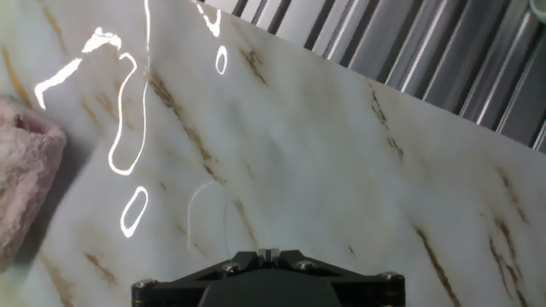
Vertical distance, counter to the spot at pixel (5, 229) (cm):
2.7
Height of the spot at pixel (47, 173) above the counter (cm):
1.9
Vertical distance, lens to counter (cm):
37.7
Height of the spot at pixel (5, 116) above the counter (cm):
3.6
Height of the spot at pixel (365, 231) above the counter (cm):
0.0
